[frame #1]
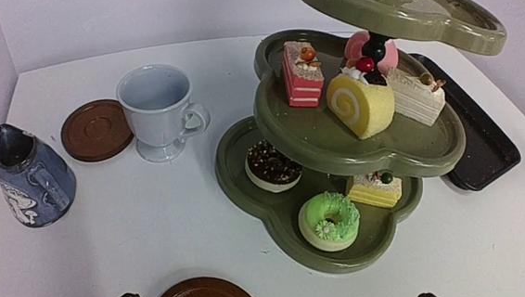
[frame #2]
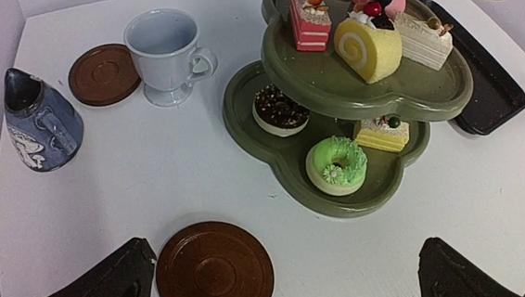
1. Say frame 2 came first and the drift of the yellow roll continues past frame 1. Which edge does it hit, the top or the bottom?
the bottom
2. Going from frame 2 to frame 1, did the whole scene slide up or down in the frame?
down
